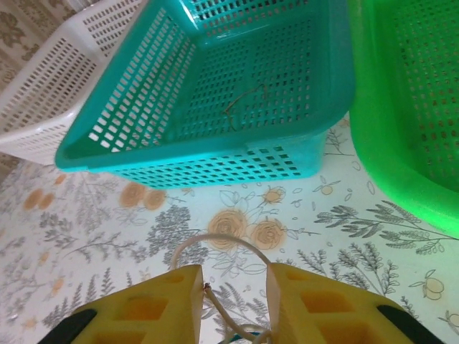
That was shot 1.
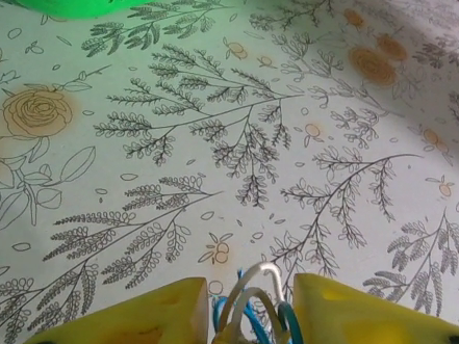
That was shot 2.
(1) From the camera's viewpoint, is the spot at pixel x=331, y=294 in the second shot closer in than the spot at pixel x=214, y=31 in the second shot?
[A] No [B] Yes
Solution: [B] Yes
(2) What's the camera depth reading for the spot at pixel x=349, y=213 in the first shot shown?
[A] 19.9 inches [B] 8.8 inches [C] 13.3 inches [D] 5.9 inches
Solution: [B] 8.8 inches
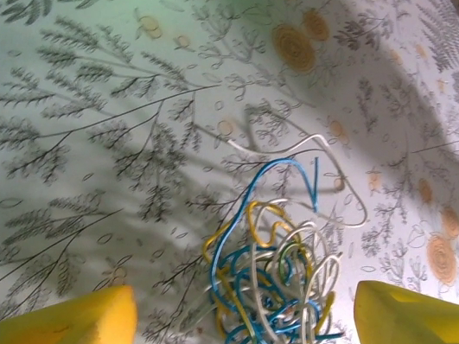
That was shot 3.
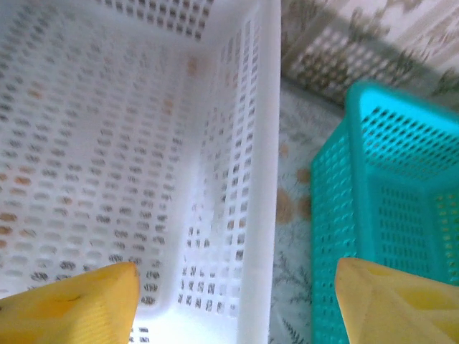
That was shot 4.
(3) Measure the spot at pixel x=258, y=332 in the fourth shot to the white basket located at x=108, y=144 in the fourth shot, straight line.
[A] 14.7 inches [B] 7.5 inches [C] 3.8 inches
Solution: [B] 7.5 inches
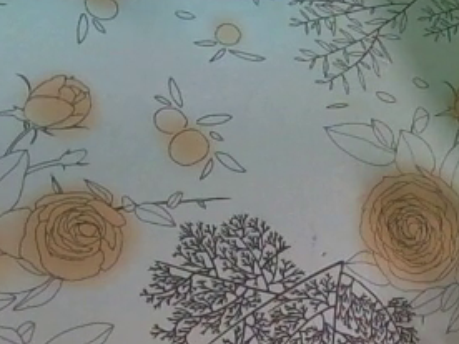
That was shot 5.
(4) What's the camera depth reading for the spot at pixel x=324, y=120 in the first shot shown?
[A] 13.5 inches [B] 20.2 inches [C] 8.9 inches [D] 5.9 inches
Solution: [D] 5.9 inches
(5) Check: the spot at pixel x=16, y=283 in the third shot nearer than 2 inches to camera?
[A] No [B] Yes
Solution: [A] No
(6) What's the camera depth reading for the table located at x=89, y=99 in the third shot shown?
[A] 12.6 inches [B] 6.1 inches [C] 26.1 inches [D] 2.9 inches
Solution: [B] 6.1 inches
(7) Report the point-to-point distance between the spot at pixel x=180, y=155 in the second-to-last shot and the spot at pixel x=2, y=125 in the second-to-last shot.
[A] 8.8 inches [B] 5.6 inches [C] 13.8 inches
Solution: [B] 5.6 inches
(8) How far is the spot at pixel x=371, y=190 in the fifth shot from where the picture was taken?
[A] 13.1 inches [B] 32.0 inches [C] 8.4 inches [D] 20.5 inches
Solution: [C] 8.4 inches
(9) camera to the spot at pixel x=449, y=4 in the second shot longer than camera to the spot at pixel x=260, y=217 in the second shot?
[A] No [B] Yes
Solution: [B] Yes
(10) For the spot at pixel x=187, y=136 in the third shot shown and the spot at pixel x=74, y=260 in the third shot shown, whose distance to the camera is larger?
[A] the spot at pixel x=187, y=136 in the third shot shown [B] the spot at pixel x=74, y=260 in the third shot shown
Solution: [A] the spot at pixel x=187, y=136 in the third shot shown
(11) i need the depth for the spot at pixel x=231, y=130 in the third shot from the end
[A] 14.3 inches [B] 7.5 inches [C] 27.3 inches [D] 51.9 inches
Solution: [B] 7.5 inches
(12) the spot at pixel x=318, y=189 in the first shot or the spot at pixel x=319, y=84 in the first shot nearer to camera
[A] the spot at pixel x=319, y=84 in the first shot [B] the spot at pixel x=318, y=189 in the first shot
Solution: [B] the spot at pixel x=318, y=189 in the first shot
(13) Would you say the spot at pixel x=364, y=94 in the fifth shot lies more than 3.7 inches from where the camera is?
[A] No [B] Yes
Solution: [B] Yes
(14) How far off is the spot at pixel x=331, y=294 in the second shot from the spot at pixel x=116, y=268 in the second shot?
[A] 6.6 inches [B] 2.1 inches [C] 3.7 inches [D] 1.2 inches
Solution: [C] 3.7 inches
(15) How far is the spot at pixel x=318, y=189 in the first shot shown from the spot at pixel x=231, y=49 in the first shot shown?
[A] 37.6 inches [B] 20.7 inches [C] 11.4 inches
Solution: [C] 11.4 inches
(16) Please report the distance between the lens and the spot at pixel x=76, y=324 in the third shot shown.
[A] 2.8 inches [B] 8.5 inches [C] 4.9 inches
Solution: [A] 2.8 inches
